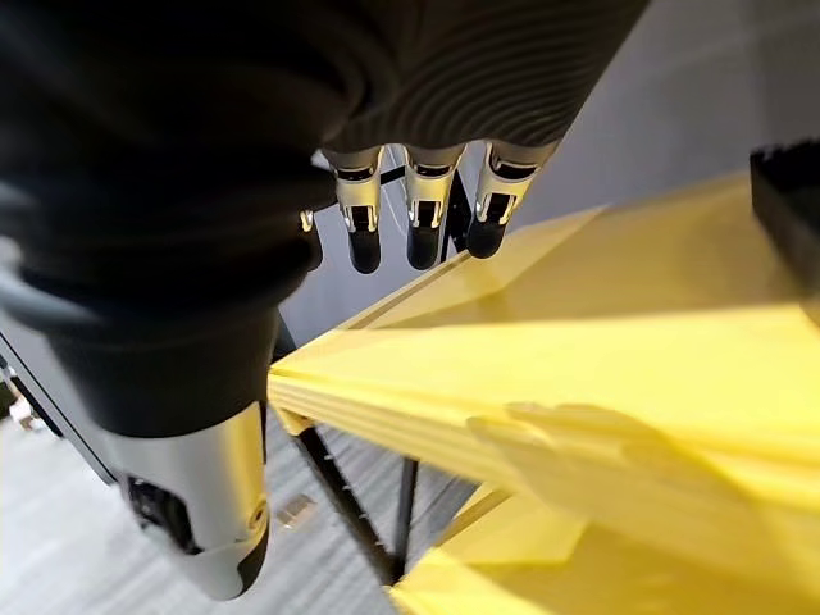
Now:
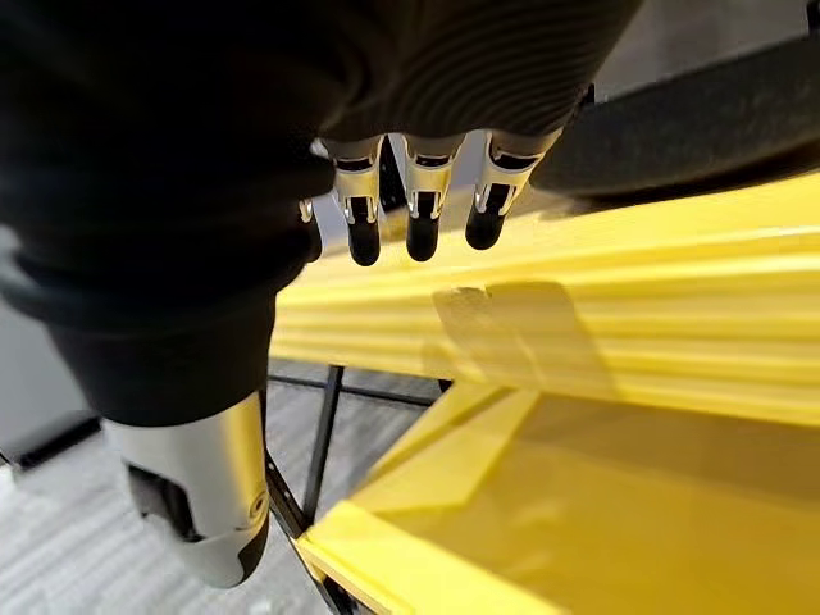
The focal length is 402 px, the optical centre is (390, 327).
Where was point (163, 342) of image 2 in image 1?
on the gripper
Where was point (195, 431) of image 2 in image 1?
on the gripper
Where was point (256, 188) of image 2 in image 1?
on the gripper
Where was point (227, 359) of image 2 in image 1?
on the gripper
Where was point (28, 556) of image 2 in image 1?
[134, 572]
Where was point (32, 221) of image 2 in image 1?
on the gripper
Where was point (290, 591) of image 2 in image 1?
out of view
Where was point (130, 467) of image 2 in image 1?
on the gripper
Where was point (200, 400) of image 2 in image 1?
on the gripper
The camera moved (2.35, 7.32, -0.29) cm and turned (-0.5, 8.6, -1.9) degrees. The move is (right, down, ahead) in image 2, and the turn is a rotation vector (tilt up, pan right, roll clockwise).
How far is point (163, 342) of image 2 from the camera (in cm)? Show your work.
Same point in image 1: it moves with the camera, so can't triangulate
Estimated depth ≈ 5.8 cm
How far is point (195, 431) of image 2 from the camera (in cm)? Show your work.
Same point in image 1: it moves with the camera, so can't triangulate
Estimated depth ≈ 7.1 cm
